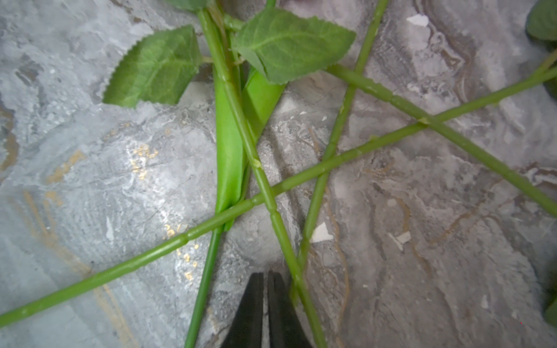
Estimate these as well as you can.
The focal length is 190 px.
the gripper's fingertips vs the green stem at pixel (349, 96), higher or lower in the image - Lower.
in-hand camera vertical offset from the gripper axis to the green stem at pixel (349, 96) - Up by 75 mm.
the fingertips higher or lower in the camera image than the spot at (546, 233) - Lower.
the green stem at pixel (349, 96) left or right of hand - Right.
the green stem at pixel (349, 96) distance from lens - 107 mm.
